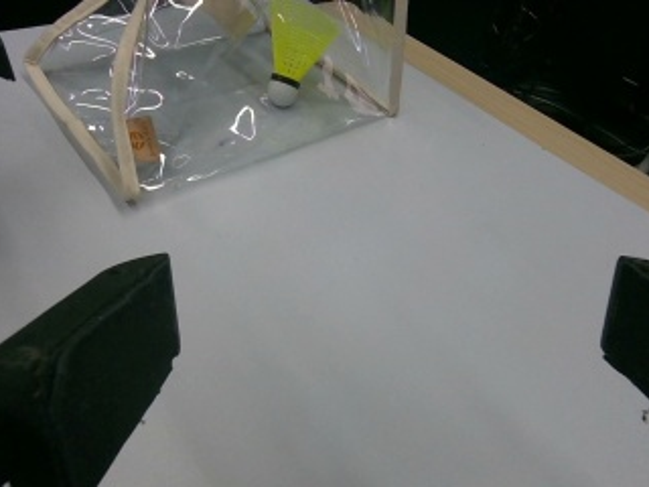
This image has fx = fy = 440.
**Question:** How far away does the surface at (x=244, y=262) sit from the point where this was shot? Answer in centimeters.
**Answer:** 27.8 cm

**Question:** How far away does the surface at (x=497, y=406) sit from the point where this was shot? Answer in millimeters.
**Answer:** 227 mm

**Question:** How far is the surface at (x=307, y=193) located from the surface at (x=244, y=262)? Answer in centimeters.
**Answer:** 7.8 cm

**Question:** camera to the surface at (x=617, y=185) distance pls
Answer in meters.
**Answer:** 0.406 m

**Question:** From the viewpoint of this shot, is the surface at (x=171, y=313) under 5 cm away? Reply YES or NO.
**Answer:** NO

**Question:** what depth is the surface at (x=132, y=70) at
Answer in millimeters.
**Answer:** 306 mm

